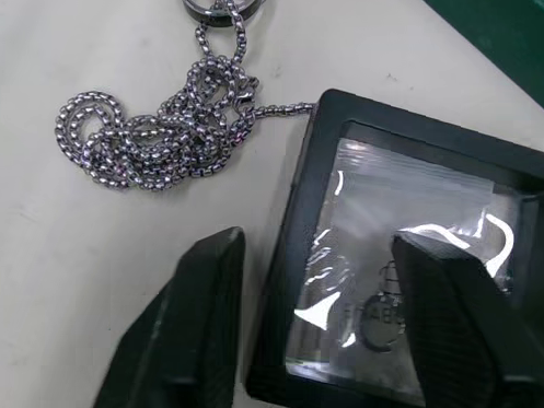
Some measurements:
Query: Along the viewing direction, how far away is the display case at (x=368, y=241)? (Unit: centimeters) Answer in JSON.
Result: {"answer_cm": 10.3}
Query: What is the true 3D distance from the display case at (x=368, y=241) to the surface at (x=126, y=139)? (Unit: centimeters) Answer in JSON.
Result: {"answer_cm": 6.4}
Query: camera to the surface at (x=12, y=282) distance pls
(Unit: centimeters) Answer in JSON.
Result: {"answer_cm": 10.1}
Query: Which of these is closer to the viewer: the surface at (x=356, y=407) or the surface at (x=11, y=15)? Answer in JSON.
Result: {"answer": "surface at (x=356, y=407)"}
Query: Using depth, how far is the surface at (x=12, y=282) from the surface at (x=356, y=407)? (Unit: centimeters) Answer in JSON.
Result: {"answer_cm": 8.3}
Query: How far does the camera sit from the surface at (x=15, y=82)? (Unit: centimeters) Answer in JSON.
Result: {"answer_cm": 11.0}
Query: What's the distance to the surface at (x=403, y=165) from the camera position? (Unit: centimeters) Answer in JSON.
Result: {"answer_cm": 10.4}
